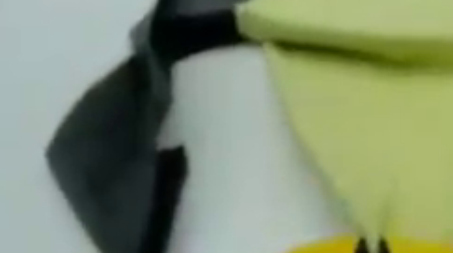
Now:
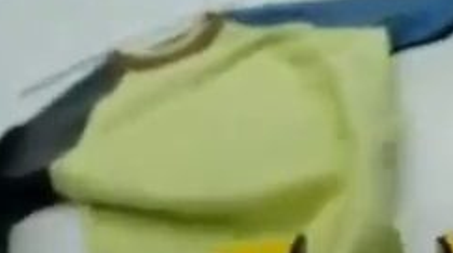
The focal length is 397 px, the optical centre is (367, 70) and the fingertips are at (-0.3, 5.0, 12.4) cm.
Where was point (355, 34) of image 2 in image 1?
out of view
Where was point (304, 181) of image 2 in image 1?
out of view
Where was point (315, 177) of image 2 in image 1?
out of view
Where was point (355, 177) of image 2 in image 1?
out of view
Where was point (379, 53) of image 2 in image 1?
out of view
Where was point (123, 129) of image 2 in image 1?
out of view
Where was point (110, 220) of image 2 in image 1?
[296, 56]
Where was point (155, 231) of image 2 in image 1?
[348, 66]
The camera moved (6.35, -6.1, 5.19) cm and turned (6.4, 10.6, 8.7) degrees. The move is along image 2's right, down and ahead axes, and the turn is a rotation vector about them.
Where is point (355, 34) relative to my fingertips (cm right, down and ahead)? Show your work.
Match in image 1: out of view, so can't triangulate
Depth by eye: about 36.4 cm
Right of the camera = (x - centre x) * depth / focal length = (355 - 367) * 36.4 / 397 = -1.1 cm
Down from the camera = (y - centre y) * depth / focal length = (34 - 70) * 36.4 / 397 = -3.3 cm
From the fingertips = (right, down, depth) - fingertips = (-1.1, -3.3, 36.4) - (-0.3, 5.0, 12.4) = (-0.8, -8.3, 24.0) cm
Would closing now pinch that exact spot? no
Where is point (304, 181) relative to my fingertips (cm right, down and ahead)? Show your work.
Match in image 1: out of view, so can't triangulate
Depth by eye: about 22.2 cm
Right of the camera: about -3.6 cm
Down from the camera: about 6.4 cm
From the fingertips = (right, down, depth) - fingertips = (-3.6, 6.4, 22.2) - (-0.3, 5.0, 12.4) = (-3.3, 1.4, 9.8) cm
Would closing now pinch that exact spot? no
